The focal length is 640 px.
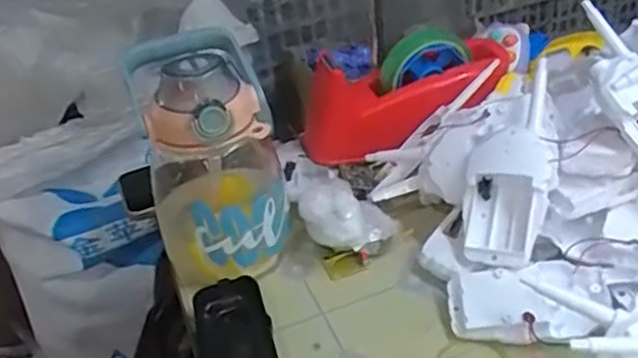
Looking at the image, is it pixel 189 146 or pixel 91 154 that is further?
pixel 91 154

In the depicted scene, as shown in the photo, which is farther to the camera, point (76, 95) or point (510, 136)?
point (76, 95)

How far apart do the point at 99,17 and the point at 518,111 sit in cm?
56.1

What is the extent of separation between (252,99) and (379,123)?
0.161 meters

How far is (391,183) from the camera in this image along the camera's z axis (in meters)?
0.564

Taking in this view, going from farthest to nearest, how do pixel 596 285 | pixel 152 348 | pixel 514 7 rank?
1. pixel 514 7
2. pixel 152 348
3. pixel 596 285

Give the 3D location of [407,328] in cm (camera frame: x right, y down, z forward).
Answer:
(6.5, 11.1, 47.4)

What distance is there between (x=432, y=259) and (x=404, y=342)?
7.4cm

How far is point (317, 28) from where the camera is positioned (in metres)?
1.079

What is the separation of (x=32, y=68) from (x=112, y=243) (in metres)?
0.218

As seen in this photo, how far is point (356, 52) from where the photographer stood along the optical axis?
1.054m

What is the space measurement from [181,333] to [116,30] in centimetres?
42.8

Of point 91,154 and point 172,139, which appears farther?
point 91,154

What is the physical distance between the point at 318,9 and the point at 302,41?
0.058m

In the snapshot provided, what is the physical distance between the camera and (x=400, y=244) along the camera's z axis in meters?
0.550

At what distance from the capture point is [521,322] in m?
0.438

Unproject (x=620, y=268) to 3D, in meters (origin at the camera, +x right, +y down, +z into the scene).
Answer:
(0.215, 0.063, 0.454)

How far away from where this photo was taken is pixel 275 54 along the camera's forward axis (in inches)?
42.45

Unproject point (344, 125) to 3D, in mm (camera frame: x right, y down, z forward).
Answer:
(25, -50, 607)

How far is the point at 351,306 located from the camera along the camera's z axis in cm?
50.7

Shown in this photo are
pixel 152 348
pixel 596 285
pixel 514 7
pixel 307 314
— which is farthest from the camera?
pixel 514 7

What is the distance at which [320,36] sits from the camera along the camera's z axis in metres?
1.092

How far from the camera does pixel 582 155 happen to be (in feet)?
1.553
